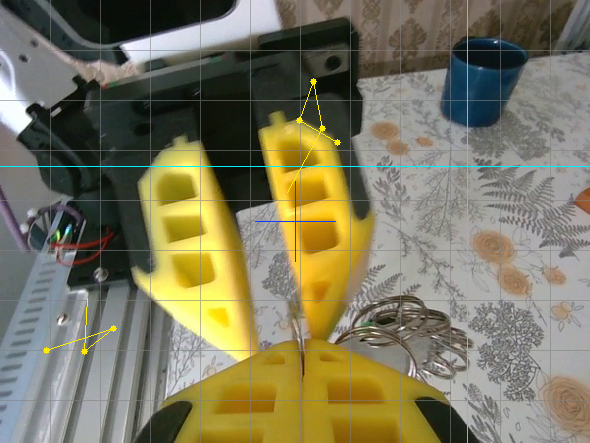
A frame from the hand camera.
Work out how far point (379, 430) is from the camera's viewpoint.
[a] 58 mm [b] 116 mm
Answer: a
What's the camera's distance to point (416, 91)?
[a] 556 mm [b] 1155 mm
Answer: a
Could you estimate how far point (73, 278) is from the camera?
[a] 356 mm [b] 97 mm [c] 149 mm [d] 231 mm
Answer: a
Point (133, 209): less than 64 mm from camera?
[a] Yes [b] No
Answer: b
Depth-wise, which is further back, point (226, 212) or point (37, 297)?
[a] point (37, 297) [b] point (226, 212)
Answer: a
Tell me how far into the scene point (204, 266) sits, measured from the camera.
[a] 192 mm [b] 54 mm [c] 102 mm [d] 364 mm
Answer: c
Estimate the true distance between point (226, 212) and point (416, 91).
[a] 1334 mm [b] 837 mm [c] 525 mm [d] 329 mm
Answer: c
